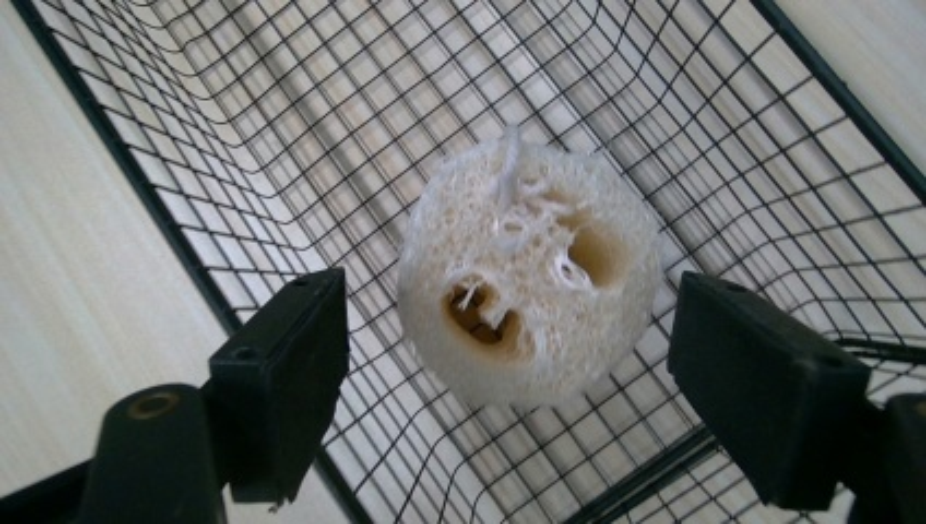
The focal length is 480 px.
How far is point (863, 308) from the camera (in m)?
0.173
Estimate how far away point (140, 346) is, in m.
0.199
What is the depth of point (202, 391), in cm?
6.6
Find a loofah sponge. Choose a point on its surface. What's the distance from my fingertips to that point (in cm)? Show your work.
Where the fingertips would meet: at (499, 289), depth ≈ 11.2 cm
Loofah sponge: at (529, 263), depth ≈ 10.6 cm
Forward = object depth - fingertip depth = 10.6 - 11.2 = -0.6 cm
Right of the fingertips ≈ 0.6 cm
Down from the fingertips ≈ -0.6 cm
Straight-line distance = √(forward² + right² + down²) = √((-0.6)² + 0.6² + (-0.6)²) = 1.0 cm
